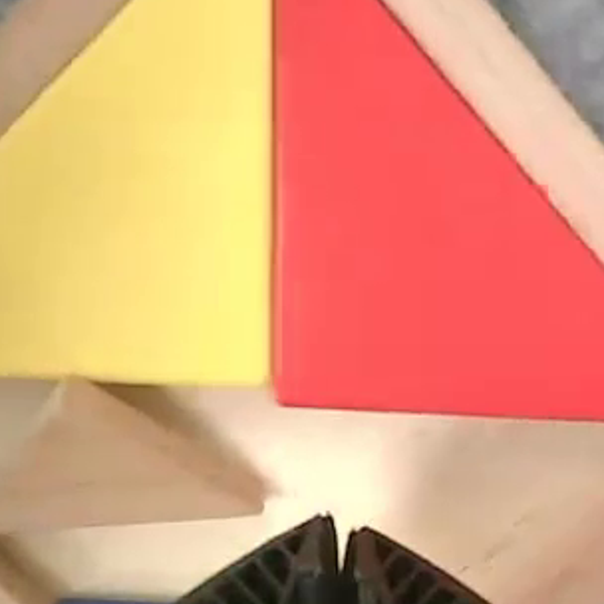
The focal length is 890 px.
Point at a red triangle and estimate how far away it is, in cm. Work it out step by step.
Position in the image: (440, 293)
Edge pixels: (274, 371), (517, 166)
Size in the image = √((517 - 274)² + (371 - 166)²) = 318 px
True size ≈ 4.7 cm
Distance from the camera = focal length × true size / size in the image = 890 × 4.7 / 318 = 13.2 cm
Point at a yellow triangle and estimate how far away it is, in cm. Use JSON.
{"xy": [100, 249], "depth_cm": 13.0}
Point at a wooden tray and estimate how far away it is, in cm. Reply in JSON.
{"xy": [555, 517], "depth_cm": 14.8}
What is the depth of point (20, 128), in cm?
12.7
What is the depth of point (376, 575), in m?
0.12
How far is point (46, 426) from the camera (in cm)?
13.6
